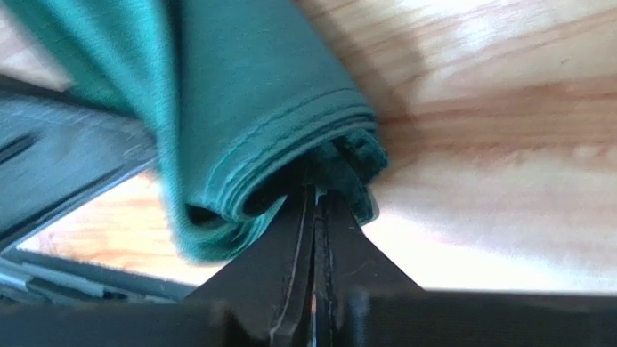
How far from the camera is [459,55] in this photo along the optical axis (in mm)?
115

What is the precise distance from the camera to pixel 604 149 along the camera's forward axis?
0.107 m

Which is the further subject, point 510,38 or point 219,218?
point 219,218

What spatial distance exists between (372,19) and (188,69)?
44mm

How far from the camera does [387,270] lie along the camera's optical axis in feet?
0.304

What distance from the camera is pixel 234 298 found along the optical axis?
0.268ft

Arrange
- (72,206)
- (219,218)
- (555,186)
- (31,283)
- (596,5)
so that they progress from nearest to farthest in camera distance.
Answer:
(596,5), (555,186), (219,218), (72,206), (31,283)

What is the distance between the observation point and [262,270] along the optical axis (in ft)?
0.304

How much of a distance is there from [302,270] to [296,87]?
0.137ft

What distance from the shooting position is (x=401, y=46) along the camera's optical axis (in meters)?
0.123

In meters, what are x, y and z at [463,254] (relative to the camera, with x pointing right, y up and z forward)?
(0.039, -0.020, 0.145)

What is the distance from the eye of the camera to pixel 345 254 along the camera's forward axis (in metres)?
0.100

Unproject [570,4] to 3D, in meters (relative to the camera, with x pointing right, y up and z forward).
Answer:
(0.045, 0.029, 0.096)

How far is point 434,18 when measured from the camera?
0.114 meters

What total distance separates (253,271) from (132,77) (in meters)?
0.080

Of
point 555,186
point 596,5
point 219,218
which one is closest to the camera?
point 596,5

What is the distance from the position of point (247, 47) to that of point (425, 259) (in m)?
0.074

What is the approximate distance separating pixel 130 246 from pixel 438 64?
21.6 cm

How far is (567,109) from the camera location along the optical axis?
0.107 meters

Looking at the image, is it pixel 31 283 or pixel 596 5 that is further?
pixel 31 283

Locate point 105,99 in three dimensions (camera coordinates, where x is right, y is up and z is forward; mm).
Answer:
(-59, 22, 167)

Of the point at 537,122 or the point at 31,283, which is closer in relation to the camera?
the point at 537,122

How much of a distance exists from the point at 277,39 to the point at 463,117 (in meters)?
0.044
